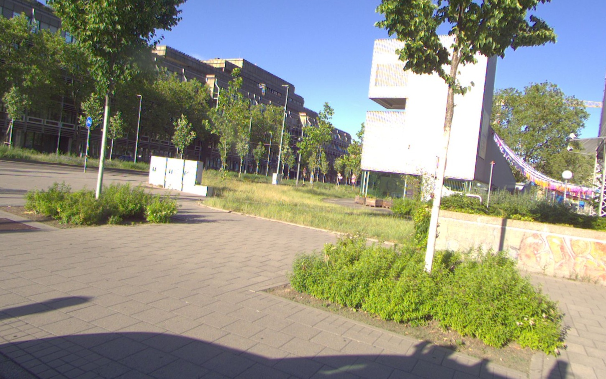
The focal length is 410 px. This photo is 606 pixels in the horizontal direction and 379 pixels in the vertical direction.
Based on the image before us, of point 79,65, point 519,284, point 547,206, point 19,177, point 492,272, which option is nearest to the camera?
point 519,284

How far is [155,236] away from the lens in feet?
24.3

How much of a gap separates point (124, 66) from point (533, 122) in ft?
228

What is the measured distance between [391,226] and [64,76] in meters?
58.6

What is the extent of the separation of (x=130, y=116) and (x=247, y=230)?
61249mm

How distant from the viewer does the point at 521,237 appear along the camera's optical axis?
26.1ft

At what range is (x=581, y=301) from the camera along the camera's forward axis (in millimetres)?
5937

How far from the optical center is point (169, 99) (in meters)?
71.5

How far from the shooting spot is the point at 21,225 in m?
7.33

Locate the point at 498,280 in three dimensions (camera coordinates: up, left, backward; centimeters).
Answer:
(-98, -218, -451)

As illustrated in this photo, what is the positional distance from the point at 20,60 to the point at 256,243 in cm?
6383

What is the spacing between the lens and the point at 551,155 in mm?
68137

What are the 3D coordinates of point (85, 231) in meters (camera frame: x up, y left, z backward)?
(-0.69, 3.69, -7.24)

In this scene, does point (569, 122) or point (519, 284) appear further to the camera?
point (569, 122)

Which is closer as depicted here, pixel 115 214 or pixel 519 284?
pixel 519 284

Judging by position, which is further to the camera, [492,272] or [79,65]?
[79,65]

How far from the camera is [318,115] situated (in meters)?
38.3

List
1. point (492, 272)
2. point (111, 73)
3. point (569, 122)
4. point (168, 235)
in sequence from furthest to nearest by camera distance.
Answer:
point (569, 122)
point (111, 73)
point (168, 235)
point (492, 272)

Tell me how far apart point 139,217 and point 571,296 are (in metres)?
8.22

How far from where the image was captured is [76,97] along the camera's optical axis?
62790 millimetres

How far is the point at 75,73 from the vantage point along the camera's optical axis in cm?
5547

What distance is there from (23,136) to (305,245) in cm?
7662

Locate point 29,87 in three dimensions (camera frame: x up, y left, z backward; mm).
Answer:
(12852, 35907, -55985)
